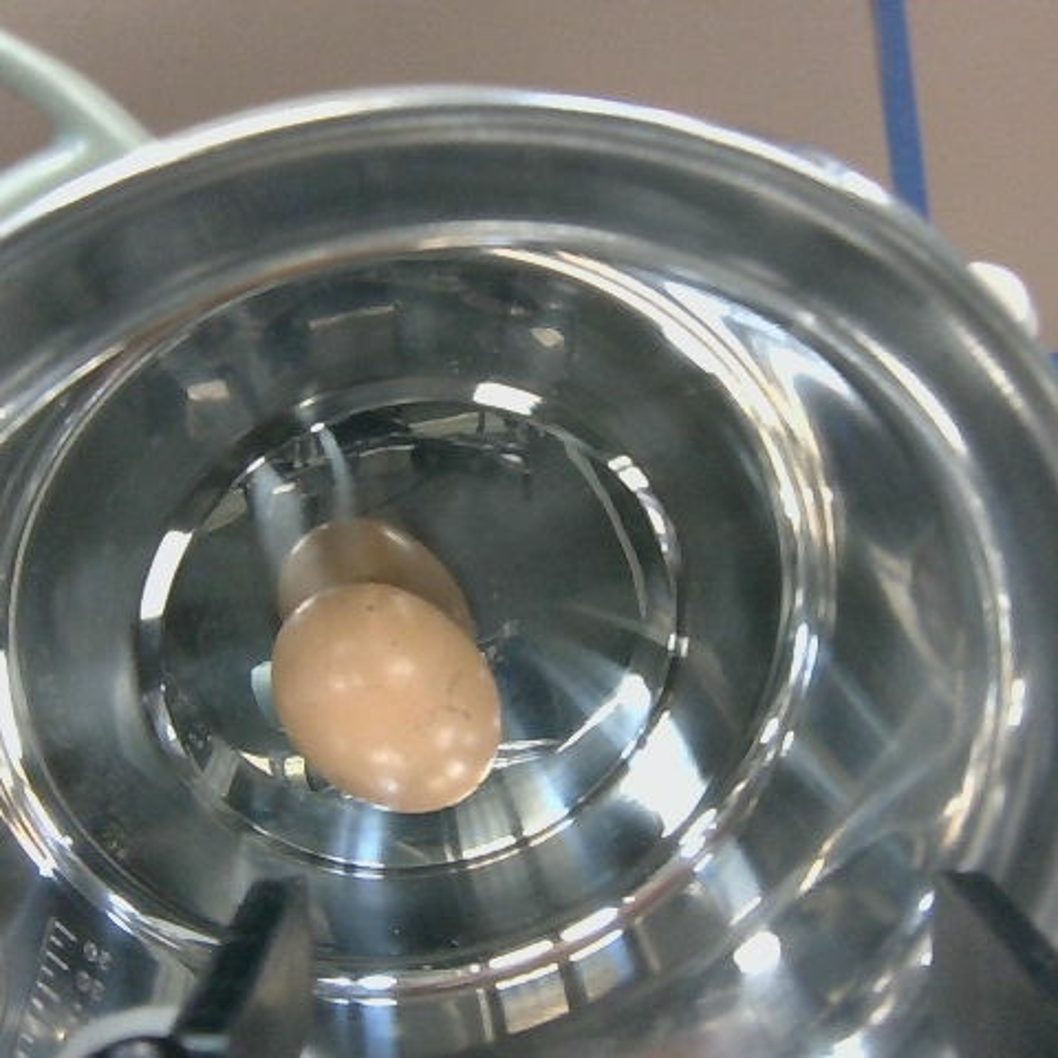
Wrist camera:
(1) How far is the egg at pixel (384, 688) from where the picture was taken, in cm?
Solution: 21.8
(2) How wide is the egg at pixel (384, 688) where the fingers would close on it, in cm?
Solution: 5.5
